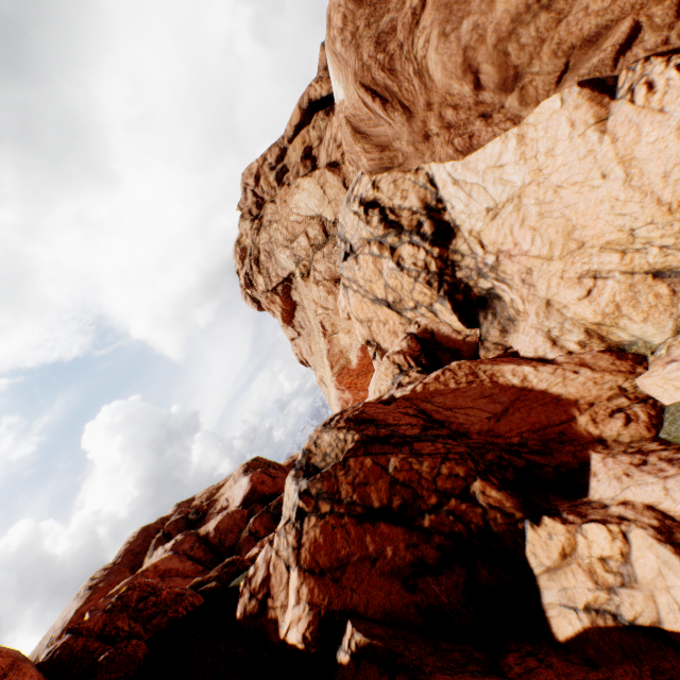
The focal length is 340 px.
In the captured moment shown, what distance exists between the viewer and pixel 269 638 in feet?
23.3

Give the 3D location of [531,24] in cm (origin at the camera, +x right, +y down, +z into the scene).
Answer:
(481, -790, 852)

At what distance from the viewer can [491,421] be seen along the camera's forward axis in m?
8.63

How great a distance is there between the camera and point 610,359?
26.3 feet

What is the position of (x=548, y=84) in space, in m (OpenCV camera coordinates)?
(5.62, -6.88, 9.15)

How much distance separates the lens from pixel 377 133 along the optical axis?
13.7 meters

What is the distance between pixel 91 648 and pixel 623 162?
16422 millimetres

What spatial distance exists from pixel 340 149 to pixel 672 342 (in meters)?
26.5

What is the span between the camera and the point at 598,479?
6188 mm

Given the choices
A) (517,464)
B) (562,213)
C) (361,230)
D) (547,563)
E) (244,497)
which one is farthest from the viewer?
(244,497)

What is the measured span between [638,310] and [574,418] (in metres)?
2.99

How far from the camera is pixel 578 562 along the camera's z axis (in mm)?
5344

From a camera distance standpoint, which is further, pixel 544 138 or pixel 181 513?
pixel 181 513

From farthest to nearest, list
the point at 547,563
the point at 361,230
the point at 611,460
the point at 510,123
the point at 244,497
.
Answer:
the point at 244,497, the point at 361,230, the point at 510,123, the point at 611,460, the point at 547,563

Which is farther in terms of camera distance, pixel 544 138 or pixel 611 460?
pixel 544 138

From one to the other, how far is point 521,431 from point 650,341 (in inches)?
139

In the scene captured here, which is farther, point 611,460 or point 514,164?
point 514,164

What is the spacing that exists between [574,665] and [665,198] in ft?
28.4

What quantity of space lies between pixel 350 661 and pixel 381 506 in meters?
2.56

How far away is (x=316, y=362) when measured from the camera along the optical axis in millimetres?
34500

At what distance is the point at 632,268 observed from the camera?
7859 mm

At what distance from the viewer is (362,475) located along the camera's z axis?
789 centimetres

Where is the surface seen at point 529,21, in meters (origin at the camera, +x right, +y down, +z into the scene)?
(4.75, -7.96, 8.51)
